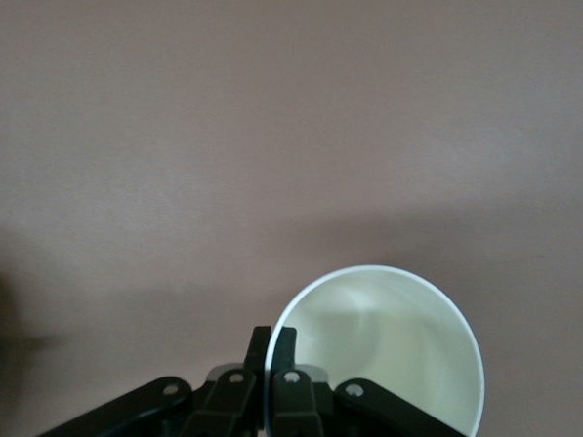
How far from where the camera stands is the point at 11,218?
1.069 feet

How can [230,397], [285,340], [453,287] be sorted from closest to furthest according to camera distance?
[230,397] → [285,340] → [453,287]

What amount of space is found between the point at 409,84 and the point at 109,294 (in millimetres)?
330

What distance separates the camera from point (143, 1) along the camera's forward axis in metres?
0.332

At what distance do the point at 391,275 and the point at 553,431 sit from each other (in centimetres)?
34.6

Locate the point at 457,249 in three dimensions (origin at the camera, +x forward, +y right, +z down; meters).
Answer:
(0.353, 0.156, 0.029)

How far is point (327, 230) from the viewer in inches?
13.55

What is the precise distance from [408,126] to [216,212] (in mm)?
193

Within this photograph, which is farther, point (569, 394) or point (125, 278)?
point (569, 394)

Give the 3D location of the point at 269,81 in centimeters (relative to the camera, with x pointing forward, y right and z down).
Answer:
(34.0, -2.0, -12.3)

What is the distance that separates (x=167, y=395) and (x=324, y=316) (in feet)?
0.371

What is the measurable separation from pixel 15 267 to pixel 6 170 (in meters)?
0.084

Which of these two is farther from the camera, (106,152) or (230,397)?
(106,152)

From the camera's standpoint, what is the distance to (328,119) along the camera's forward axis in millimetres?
344

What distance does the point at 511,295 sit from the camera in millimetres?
357

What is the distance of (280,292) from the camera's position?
0.342 metres

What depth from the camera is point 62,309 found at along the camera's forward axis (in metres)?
0.329

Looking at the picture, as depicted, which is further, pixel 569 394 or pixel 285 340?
pixel 569 394

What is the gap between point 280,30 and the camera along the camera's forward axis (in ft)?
1.115

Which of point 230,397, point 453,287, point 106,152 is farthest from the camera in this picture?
point 453,287

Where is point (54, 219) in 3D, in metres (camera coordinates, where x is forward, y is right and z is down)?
(0.328, -0.205, 0.001)

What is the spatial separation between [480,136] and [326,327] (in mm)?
257

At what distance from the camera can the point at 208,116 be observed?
336 millimetres
